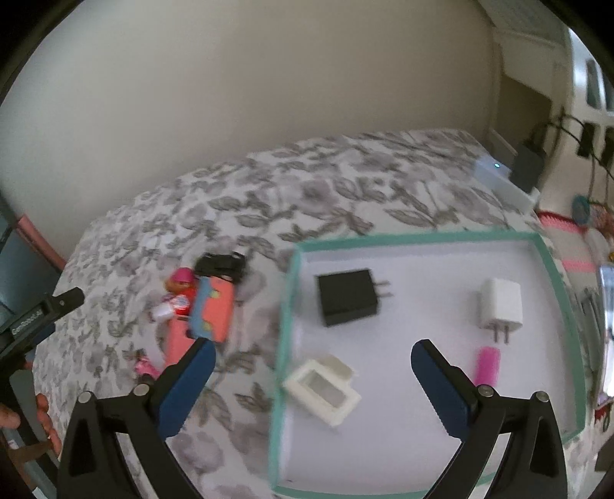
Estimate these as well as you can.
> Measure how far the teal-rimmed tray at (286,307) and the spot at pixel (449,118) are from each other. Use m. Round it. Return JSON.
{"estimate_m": 0.54}
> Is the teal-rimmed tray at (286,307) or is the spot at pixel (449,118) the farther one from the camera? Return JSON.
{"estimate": "spot at pixel (449,118)"}
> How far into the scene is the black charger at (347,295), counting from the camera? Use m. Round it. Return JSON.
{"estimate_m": 0.20}
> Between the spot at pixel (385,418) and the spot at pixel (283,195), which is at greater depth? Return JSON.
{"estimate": "spot at pixel (283,195)"}
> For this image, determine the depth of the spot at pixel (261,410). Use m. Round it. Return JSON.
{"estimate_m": 0.19}
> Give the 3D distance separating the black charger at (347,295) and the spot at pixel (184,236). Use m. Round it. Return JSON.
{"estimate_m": 0.30}
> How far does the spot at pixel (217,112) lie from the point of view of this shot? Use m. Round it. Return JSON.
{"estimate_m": 0.42}
